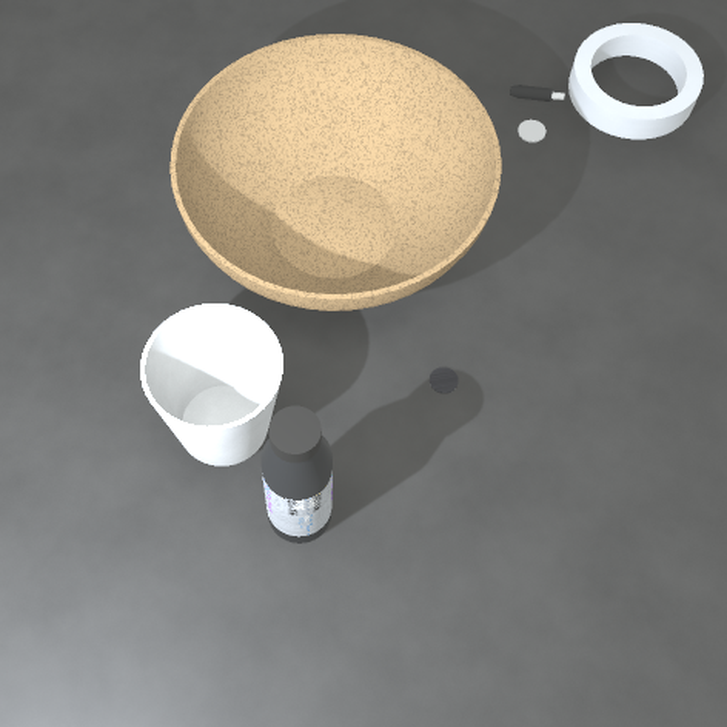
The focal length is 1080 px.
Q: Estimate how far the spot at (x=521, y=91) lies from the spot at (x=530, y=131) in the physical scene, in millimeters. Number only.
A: 37
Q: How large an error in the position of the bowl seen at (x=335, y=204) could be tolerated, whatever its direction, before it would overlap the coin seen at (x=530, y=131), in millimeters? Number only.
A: 85
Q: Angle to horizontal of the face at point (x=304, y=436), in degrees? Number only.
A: 0
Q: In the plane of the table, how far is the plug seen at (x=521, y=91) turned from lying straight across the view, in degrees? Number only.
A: 8
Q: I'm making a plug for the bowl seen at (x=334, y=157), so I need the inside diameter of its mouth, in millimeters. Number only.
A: 225
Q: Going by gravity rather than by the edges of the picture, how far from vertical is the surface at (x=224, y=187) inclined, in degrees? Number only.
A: 45
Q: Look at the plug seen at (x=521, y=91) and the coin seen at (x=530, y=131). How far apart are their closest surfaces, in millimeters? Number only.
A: 20
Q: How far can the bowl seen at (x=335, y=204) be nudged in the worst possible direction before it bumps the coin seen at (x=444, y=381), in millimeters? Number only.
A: 61
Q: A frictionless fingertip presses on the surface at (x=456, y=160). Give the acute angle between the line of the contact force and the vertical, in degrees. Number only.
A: 53
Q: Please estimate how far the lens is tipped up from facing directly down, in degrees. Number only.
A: 28
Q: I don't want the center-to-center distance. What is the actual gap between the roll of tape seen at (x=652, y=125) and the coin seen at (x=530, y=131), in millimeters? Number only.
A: 33
